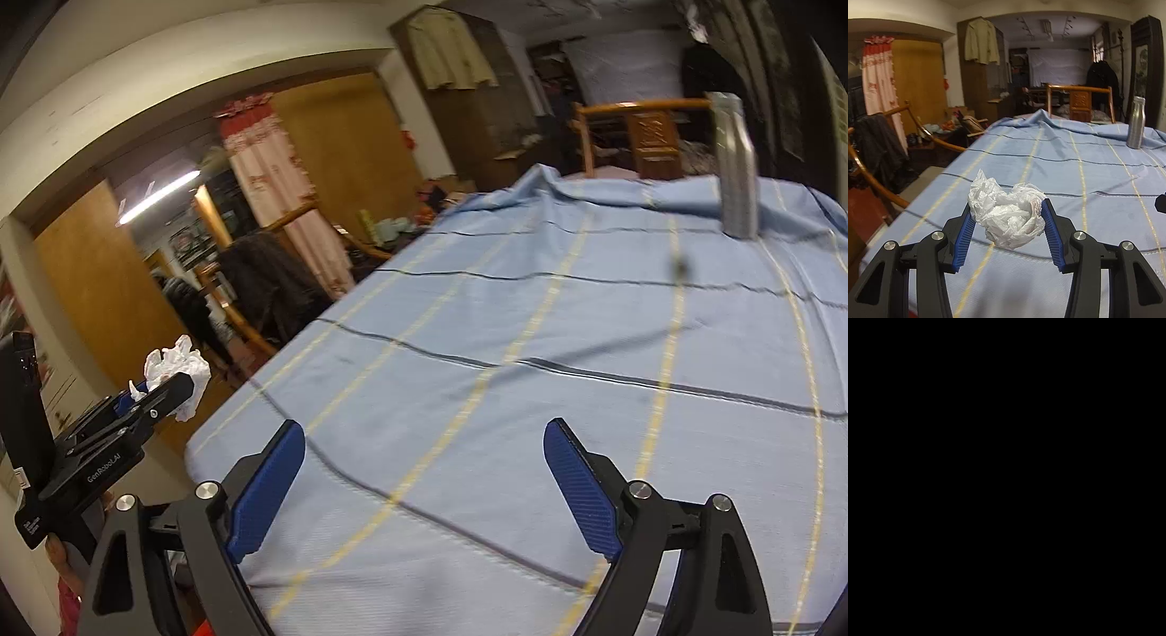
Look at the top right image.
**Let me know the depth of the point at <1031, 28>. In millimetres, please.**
3196 millimetres

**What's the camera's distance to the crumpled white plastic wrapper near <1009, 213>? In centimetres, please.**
9.8 centimetres

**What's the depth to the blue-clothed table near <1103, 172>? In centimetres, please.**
41.6 centimetres

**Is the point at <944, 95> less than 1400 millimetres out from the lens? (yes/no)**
no

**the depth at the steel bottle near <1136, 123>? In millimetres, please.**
505 millimetres

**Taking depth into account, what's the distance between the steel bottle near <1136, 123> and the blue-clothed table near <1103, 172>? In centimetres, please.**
30.6 centimetres

